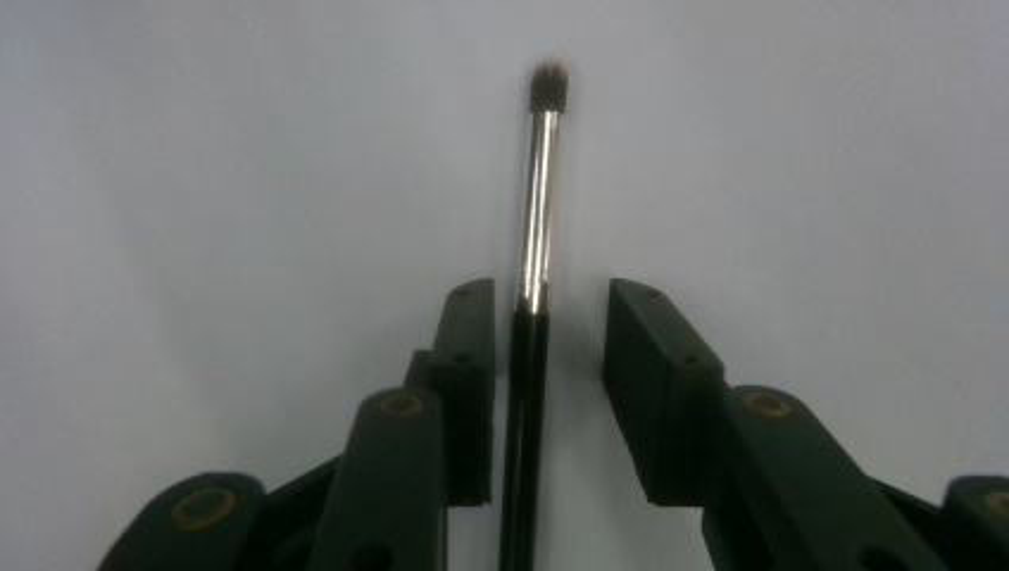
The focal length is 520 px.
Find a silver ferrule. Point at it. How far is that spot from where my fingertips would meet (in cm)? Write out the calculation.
Where the fingertips would meet: at (544, 325), depth ≈ 11.2 cm
Silver ferrule: at (534, 279), depth ≈ 10.6 cm
Forward = object depth - fingertip depth = 10.6 - 11.2 = -0.6 cm
Right of the fingertips ≈ -0.2 cm
Down from the fingertips ≈ -1.0 cm
Total distance = sqrt(forward^2 + right^2 + down^2) = sqrt((-0.6)^2 + (-0.2)^2 + (-1.0)^2) = 1.2 cm
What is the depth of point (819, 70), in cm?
10.6
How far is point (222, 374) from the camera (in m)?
0.11
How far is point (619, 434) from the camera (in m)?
0.11
